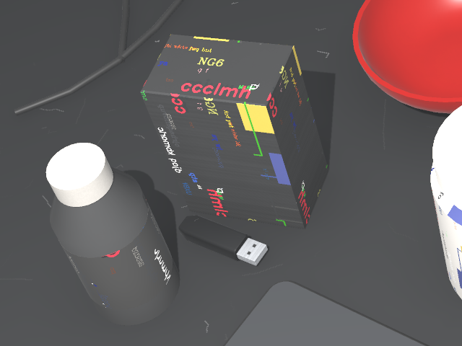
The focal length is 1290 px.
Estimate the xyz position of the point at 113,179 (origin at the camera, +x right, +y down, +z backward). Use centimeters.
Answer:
(-5.7, 0.3, -63.4)

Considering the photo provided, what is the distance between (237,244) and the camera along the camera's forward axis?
691mm

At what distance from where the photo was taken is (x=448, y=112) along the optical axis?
0.701 m

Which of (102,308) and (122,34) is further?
(122,34)

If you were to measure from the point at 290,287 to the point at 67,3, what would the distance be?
1.001 feet

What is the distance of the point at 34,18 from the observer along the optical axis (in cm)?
87.2

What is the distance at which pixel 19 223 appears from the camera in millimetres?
753

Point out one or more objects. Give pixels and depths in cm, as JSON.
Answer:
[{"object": "USB stick", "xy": [221, 239], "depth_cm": 69.6}, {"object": "box", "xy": [237, 128], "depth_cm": 65.0}]

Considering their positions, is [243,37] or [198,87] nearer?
[198,87]

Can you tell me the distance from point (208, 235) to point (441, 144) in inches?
6.31

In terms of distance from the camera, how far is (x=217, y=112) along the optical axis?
0.645m

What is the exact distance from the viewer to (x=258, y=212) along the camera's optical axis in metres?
0.703

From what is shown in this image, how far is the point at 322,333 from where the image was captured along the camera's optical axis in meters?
0.644

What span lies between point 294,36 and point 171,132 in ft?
0.519

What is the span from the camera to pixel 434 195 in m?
0.598

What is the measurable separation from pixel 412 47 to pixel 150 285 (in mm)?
220

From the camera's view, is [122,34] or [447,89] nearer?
[447,89]

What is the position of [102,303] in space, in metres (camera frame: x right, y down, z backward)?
(-0.067, 0.068, -0.676)
